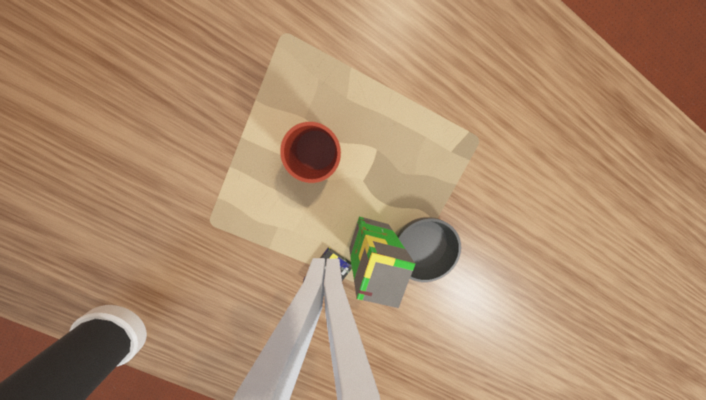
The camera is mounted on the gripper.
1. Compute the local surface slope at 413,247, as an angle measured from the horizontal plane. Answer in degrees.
0
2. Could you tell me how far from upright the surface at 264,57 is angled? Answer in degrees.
90
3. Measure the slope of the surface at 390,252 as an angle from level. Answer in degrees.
90
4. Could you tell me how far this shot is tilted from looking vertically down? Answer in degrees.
14
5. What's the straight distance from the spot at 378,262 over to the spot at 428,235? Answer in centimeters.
15.3
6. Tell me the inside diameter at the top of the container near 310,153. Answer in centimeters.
5.5
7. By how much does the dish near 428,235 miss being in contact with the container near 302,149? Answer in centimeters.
12.6
